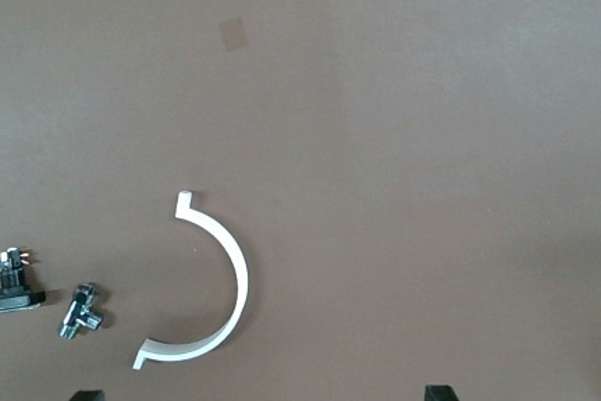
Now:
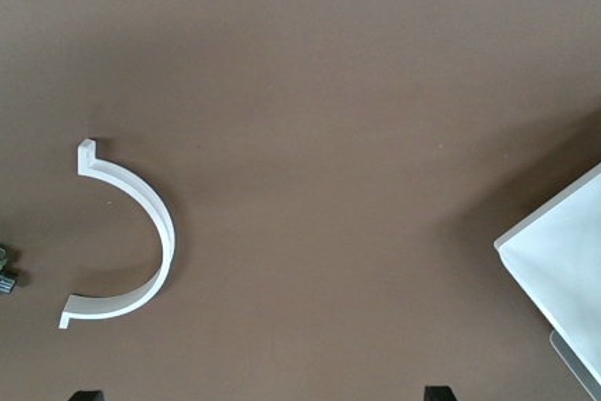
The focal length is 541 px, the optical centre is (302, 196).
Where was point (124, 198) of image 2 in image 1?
[210, 244]
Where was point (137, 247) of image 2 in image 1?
[213, 293]
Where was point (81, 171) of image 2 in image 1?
[178, 215]
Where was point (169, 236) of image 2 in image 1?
[243, 285]
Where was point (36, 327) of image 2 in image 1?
[112, 368]
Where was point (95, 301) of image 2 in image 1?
[167, 346]
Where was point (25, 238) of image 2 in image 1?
[117, 280]
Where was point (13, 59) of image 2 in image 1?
[138, 123]
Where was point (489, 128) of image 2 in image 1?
[531, 197]
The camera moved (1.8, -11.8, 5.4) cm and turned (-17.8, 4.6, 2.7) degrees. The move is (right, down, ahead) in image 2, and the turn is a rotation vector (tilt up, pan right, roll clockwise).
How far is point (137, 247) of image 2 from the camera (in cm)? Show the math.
In image 1: (213, 293)
Lens distortion: small
With the camera's turn undone = (213, 293) rotated by (17.8, -4.6, -2.7) degrees = (169, 129)
Parallax in y = 129 − 247 = -118 px
Pixels from centre = 129 − 196 = -67 px
Depth = (focal length × move down − pixels from centre × move ahead) / parallax = (541 × (-11.8) − (-67) × 5.4) / (-118) = (-6383.8 − (-361.8)) / (-118) = -6022 / (-118) = 51.0 cm
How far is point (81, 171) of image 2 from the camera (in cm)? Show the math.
In image 1: (178, 215)
Lens distortion: small
With the camera's turn undone = (178, 215) rotated by (17.8, -4.6, -2.7) degrees = (122, 49)
Parallax in y = 49 − 171 = -122 px
Pixels from centre = 49 − 196 = -147 px
Depth = (focal length × move down − pixels from centre × move ahead) / parallax = (541 × (-11.8) − (-147) × 5.4) / (-122) = (-6383.8 − (-793.8)) / (-122) = -5590 / (-122) = 45.8 cm
